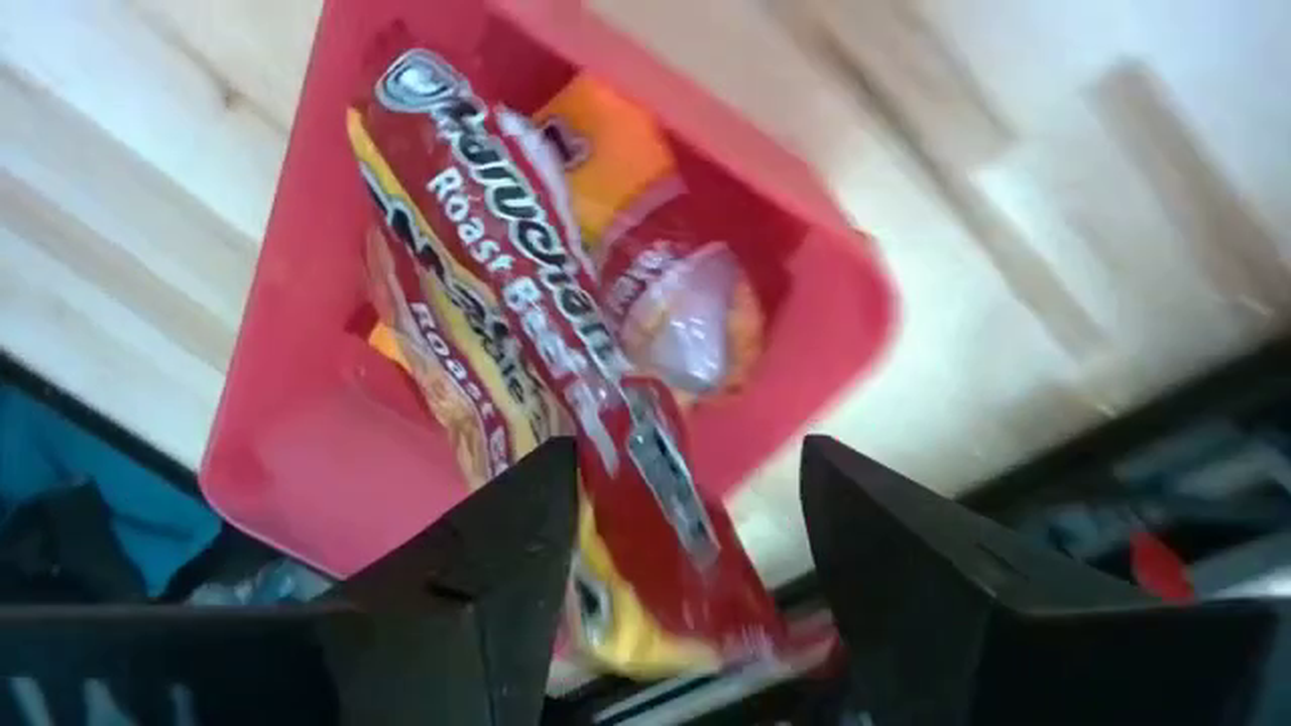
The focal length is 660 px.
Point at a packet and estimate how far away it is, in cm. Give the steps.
Pixel: (495, 319)
Edges: (378, 80), (695, 668)
Size in pixels = √((695 − 378)² + (668 − 80)²) = 668 px
True size ≈ 12.3 cm
Depth = focal length × true size ÷ size in pixels = 660 × 12.3 ÷ 668 = 12.2 cm
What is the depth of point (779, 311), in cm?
16.6
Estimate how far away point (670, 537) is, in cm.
11.8
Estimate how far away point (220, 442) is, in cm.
19.6
